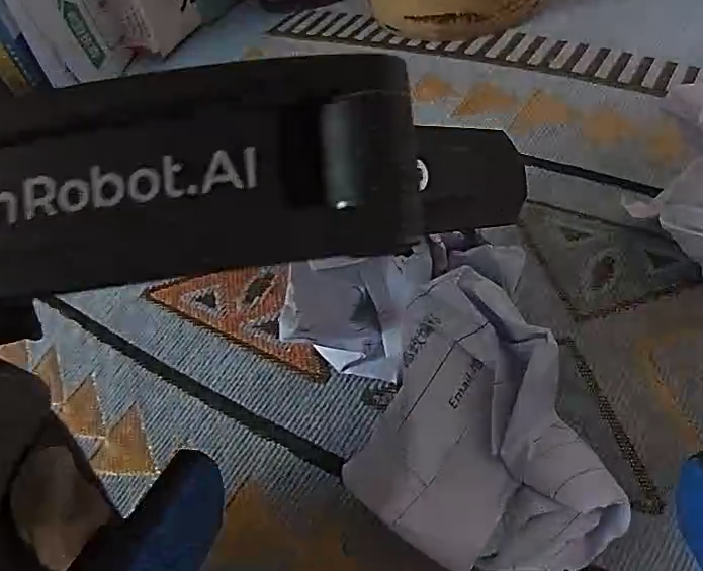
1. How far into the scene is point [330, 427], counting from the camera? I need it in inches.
It's about 6.8 inches away.
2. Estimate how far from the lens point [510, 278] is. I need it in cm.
Around 14.5 centimetres.
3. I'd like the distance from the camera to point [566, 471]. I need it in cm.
Somewhere near 12.9 centimetres.
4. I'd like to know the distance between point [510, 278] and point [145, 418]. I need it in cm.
Approximately 12.2 centimetres.
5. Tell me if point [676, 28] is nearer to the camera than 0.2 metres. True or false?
False
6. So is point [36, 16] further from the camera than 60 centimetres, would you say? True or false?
False
